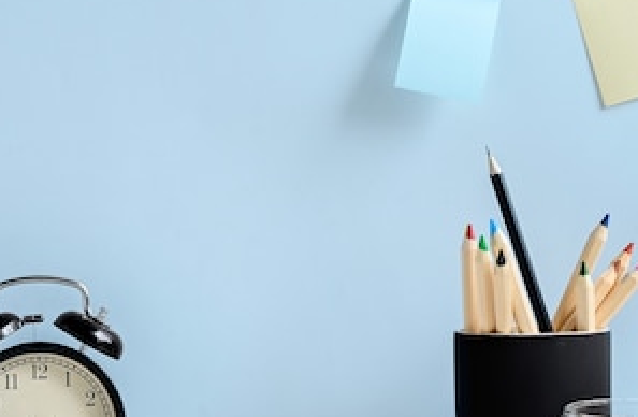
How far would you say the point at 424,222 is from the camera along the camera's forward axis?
3.98 ft

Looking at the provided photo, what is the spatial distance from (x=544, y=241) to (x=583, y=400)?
20cm

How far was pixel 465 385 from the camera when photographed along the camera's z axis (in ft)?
3.48

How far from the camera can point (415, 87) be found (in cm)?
119

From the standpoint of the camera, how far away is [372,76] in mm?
1205

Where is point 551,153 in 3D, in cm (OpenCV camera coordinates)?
(20, -5, 122)

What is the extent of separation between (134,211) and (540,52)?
378 millimetres

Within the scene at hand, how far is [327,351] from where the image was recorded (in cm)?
121

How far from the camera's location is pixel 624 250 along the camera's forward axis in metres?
1.18

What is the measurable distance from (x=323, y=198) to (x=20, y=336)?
0.93 ft

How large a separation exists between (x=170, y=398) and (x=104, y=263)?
0.13 m

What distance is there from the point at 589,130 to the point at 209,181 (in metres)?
0.33

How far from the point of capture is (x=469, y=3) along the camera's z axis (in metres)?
1.20

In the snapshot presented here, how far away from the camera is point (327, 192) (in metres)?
1.20

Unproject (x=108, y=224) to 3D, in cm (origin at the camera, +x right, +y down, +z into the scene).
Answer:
(-18, 1, 119)

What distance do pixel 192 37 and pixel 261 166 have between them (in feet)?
0.41

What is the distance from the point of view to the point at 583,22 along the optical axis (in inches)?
47.8

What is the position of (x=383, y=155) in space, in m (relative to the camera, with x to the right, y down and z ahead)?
(0.06, -0.05, 1.21)
